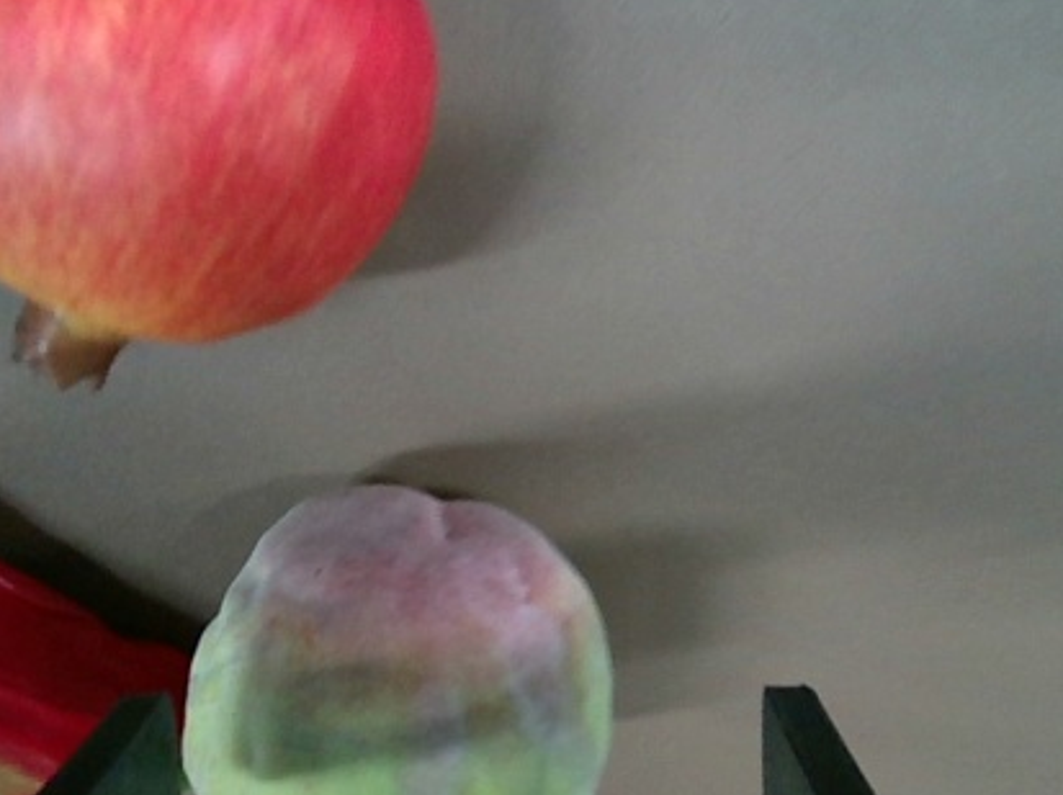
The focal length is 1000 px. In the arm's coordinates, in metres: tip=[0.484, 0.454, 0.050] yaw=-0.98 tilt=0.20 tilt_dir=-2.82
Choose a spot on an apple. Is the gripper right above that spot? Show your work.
Apple: at (395, 701)
Spot straight below the gripper: (470, 708)
Offset right in the picture ~ -0.010 m
Offset up in the picture ~ 0.010 m
Picture right, in the arm's axes = (cos(yaw), sin(yaw)) = (cos(-0.98), sin(-0.98)) = (0.557, -0.830)
Picture up, in the arm's axes = (-sin(yaw), cos(yaw)) = (0.830, 0.557)
Move = offset right * picture right + offset up * picture up = -0.010 * (0.557, -0.830) + 0.010 * (0.830, 0.557) = (0.003, 0.014) m
Target = tip + move = (0.484, 0.454) + (0.003, 0.014) = (0.487, 0.468) m
Length of the move = sqrt(0.003**2 + 0.014**2) = 0.014 m
Lined up (within 0.02 m)? 0.014 < 0.02, so yes
